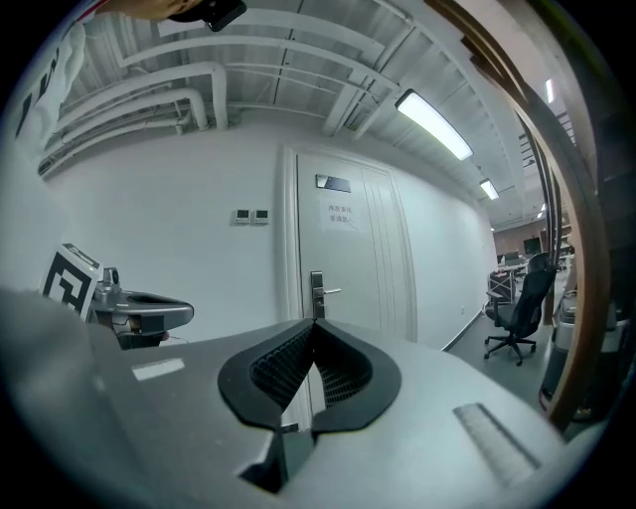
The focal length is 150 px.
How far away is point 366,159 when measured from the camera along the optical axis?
47.58 inches

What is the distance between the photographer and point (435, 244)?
1.377m

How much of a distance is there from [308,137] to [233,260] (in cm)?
109.8

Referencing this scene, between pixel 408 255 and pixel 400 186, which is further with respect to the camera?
pixel 400 186

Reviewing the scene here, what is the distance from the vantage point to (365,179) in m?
1.161

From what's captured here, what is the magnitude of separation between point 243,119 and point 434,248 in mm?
2148

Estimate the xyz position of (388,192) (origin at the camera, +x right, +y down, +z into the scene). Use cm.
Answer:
(63.0, -53.0, 122.8)

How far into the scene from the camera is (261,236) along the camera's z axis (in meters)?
0.824

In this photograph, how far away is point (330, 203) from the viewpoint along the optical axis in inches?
39.55

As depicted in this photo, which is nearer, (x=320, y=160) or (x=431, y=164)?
(x=320, y=160)

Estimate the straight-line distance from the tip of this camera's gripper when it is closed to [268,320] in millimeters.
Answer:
776

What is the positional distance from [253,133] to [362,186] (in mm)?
941

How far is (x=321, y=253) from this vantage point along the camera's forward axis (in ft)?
3.032

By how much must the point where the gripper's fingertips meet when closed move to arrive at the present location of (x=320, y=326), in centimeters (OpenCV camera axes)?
(0.9, -0.1, -1.0)

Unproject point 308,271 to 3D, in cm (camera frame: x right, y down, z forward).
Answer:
(-5.6, 12.2, 87.7)

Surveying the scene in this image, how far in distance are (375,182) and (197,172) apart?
135.3 centimetres

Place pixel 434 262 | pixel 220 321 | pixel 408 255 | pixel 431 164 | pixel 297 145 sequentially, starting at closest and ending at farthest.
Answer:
pixel 220 321 → pixel 297 145 → pixel 408 255 → pixel 434 262 → pixel 431 164

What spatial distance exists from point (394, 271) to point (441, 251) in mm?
868

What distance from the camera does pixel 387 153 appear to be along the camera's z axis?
1.362 meters

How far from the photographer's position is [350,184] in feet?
3.590

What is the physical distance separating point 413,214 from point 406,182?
1.219 feet

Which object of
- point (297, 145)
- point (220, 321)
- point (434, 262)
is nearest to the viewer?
point (220, 321)

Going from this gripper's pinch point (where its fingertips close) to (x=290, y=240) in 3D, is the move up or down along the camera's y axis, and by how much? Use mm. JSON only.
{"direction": "up", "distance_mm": 118}

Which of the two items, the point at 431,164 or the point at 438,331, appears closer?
the point at 438,331

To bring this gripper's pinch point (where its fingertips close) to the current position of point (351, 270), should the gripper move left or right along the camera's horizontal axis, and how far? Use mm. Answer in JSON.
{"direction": "right", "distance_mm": 227}

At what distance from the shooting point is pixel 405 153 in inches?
59.57

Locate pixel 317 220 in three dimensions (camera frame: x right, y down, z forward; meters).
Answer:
(-0.004, -0.200, 0.952)
